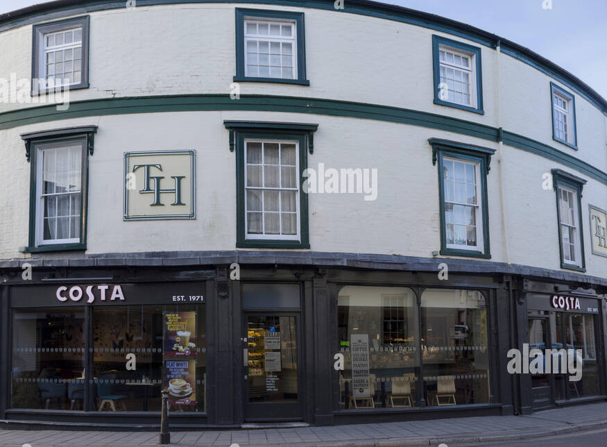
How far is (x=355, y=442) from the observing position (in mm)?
12933

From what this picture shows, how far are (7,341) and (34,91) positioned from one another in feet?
18.3

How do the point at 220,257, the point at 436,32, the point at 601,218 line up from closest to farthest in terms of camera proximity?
the point at 220,257
the point at 436,32
the point at 601,218

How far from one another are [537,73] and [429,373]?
30.0 feet

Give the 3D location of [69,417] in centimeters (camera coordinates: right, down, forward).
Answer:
(-488, 404, 1543)

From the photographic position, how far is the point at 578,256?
68.2 ft

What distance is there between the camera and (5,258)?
16443mm

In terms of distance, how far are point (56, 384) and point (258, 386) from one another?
14.4ft

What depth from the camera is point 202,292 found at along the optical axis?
595 inches

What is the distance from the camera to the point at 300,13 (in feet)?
53.7

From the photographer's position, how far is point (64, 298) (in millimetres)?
15719

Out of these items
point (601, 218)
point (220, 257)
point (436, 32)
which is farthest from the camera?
point (601, 218)

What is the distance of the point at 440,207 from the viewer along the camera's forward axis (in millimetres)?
16934

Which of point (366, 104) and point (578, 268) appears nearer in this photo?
point (366, 104)

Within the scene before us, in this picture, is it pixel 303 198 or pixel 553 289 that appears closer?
pixel 303 198

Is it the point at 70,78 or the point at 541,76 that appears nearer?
the point at 70,78

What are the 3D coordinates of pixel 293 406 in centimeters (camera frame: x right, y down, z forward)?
(-21, 380, 1516)

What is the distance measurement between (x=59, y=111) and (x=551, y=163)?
12.9 m

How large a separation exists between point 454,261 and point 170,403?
705 cm

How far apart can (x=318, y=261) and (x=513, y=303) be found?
220 inches

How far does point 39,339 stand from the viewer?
16020mm

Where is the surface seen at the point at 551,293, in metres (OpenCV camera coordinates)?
(6.67, 1.89, 19.18)

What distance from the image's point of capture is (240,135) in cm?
1570
